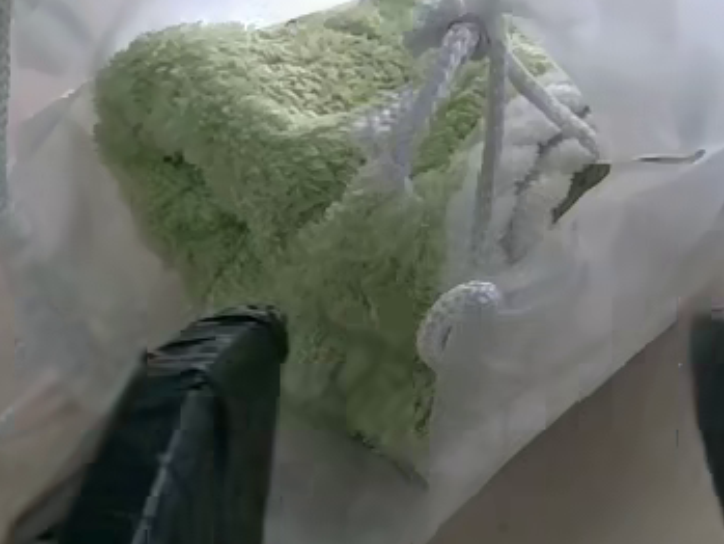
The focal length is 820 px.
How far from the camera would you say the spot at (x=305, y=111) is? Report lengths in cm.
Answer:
15.4 centimetres
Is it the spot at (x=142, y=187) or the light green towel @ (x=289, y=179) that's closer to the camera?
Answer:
the light green towel @ (x=289, y=179)
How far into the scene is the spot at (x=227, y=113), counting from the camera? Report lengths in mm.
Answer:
153 millimetres
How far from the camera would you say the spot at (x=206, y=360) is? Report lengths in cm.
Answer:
7.7 centimetres
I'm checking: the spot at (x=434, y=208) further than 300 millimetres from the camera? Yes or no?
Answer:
no
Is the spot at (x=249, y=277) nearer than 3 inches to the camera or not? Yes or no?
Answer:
no
